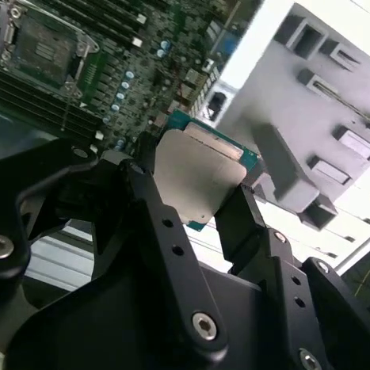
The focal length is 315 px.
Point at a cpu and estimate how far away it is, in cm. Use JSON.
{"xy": [196, 175], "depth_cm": 14.7}
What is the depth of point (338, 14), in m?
0.323
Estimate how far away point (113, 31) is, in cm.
32.3
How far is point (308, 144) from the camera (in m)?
0.400
